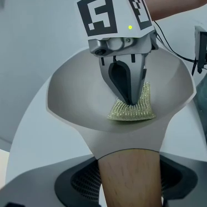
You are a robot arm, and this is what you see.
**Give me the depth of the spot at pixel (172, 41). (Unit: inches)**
About 14.5 in from the camera.

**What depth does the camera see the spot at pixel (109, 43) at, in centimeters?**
The spot at pixel (109, 43) sits about 11.8 cm away.

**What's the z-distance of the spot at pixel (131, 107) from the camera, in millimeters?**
About 174 mm.

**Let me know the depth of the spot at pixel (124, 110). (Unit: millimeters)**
I'd estimate 176 mm.

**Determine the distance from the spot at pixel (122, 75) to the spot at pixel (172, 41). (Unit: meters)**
Estimated: 0.556 m.

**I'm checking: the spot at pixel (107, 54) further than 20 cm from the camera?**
No

